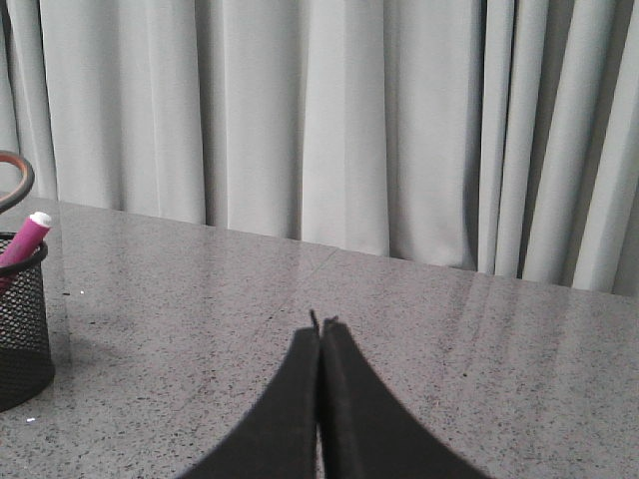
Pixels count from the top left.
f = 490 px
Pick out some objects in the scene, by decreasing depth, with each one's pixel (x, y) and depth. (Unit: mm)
white curtain: [500, 137], 583 mm
scissors: [25, 185], 377 mm
black mesh pen holder: [26, 364], 328 mm
pink marker: [24, 243], 325 mm

